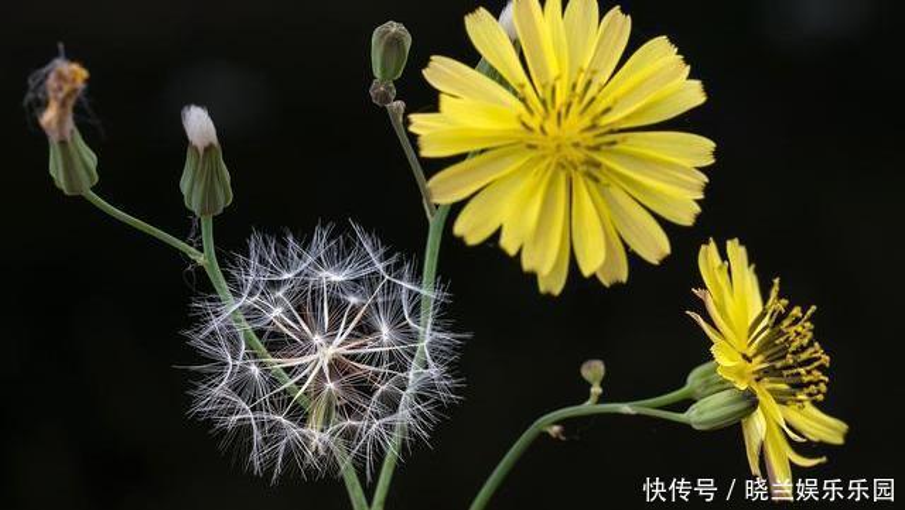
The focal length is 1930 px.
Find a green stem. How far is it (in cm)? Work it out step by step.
Position in the image: (143, 226)
Edges: (84, 194), (202, 259)
Apparent size = √((202 - 84)² + (259 - 194)²) = 135 px
Actual size ≈ 1.1 cm
Distance = focal length · actual size / apparent size = 1930 · 1.1 / 135 = 15.7 cm
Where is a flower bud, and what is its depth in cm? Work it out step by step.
Position in the image: (64, 129)
Edges: (57, 58), (75, 194)
Apparent size = √((75 - 57)² + (194 - 58)²) = 137 px
Actual size ≈ 1.1 cm
Distance = focal length · actual size / apparent size = 1930 · 1.1 / 137 = 15.5 cm
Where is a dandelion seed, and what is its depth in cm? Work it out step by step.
Position in the image: (321, 355)
Edges: (194, 392), (443, 321)
Apparent size = √((443 - 194)² + (392 - 321)²) = 259 px
Actual size ≈ 2.2 cm
Distance = focal length · actual size / apparent size = 1930 · 2.2 / 259 = 16.4 cm
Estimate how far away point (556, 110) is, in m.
0.15
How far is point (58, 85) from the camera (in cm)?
15.0
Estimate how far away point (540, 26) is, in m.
0.15
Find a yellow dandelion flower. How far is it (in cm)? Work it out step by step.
Position in the image: (768, 365)
Edges: (711, 240), (805, 464)
Apparent size = √((805 - 711)² + (464 - 240)²) = 243 px
Actual size ≈ 2.1 cm
Distance = focal length · actual size / apparent size = 1930 · 2.1 / 243 = 16.7 cm
